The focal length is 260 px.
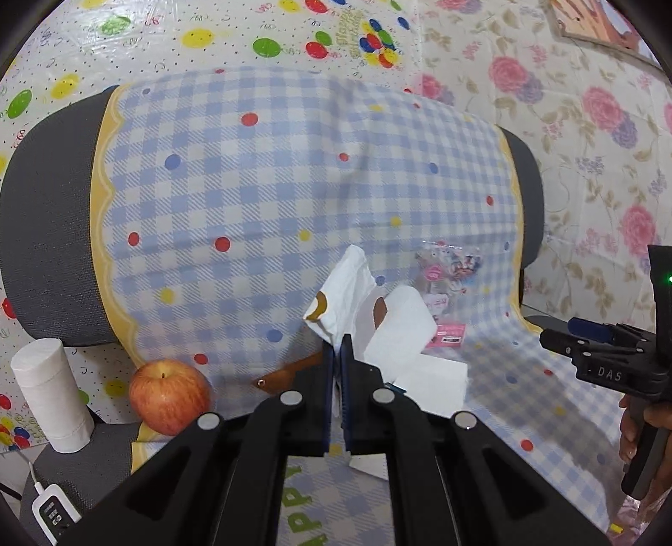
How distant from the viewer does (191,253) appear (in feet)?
0.640

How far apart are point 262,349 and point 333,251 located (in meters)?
0.119

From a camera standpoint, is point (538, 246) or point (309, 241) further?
point (538, 246)

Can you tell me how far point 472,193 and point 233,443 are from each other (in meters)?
0.377

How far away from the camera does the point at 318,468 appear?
16.1 cm

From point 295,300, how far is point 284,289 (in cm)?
1.5

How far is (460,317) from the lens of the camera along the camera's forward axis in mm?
353

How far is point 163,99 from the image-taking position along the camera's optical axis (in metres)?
0.170

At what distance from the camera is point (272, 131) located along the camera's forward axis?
0.205m

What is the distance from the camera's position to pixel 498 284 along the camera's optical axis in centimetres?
37.2

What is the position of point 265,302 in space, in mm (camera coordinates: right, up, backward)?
(-64, -27, -231)

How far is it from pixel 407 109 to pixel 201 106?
0.240 metres

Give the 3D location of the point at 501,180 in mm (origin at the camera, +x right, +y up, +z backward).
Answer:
(265, 151, -341)

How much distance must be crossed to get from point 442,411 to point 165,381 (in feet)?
0.840

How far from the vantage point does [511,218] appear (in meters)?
0.353

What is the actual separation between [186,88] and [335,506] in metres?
0.378

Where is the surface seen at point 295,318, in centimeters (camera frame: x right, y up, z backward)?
(-3.9, -4.3, -24.7)

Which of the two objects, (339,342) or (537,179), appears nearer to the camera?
(339,342)

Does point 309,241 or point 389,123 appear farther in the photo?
point 389,123

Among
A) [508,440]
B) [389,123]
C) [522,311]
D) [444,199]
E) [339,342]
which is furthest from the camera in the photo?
[522,311]

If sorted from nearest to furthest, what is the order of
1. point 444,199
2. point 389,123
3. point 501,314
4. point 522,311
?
1. point 389,123
2. point 444,199
3. point 501,314
4. point 522,311

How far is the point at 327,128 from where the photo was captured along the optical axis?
227 mm

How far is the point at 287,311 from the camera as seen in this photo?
24.1 centimetres
